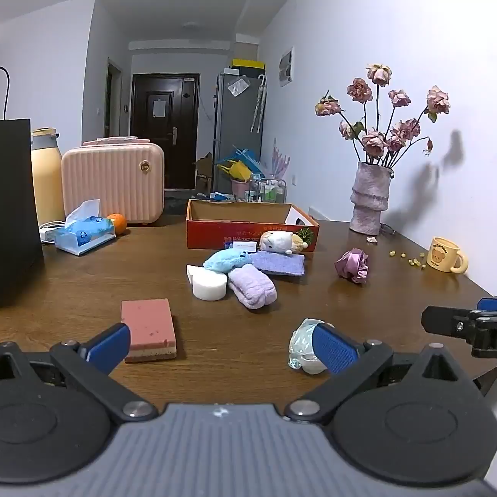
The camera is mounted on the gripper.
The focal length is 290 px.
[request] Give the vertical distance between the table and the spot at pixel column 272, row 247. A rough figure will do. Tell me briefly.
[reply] It's 0.05 m up.
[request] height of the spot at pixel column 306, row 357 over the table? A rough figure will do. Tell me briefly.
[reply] Its height is 0.03 m.
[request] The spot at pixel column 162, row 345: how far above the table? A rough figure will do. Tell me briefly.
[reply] It's 0.03 m up.
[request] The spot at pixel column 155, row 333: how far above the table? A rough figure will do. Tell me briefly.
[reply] It's 0.03 m up.
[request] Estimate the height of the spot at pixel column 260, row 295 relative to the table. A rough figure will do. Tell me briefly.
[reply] Its height is 0.03 m.
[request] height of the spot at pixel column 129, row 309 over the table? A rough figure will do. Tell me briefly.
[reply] It's 0.03 m up.
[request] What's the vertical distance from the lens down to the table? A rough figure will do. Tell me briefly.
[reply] It's 0.26 m up.
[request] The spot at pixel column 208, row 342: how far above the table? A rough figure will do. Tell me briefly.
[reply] It's 0.00 m up.
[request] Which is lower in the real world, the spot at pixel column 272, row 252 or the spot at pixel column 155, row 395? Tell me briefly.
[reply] It's the spot at pixel column 155, row 395.
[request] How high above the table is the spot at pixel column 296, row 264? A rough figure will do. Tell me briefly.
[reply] It's 0.03 m up.
